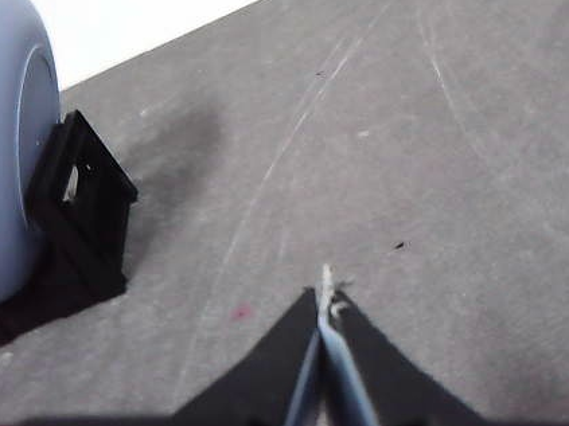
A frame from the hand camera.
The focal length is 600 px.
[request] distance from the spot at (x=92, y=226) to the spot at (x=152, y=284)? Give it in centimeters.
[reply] 5.3 cm.
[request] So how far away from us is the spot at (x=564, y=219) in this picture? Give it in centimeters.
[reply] 27.7 cm.
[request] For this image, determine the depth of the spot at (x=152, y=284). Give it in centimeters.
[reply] 37.7 cm.
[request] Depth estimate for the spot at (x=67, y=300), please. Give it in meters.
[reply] 0.381 m.
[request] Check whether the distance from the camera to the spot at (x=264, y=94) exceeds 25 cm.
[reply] Yep.
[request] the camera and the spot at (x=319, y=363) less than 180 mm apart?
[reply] Yep.
